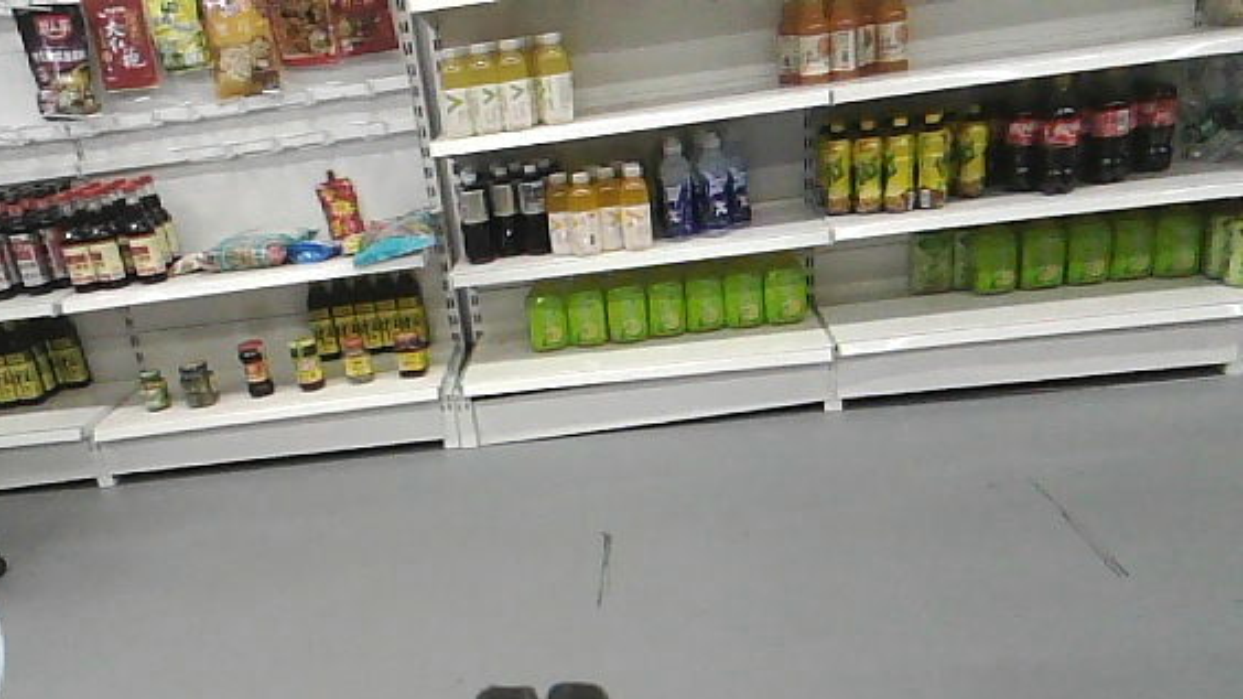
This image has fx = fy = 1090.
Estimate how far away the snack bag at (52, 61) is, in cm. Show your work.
True size ≈ 13.3 cm
Edges: (32, 67), (86, 53)
Size in pixels = √((86 - 32)² + (67 - 53)²) = 56 px
Depth = focal length × true size / size in pixels = 1090 × 13.3 / 56 = 258.9 cm
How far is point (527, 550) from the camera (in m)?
2.17
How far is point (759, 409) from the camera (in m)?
2.59
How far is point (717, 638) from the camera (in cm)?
180.0
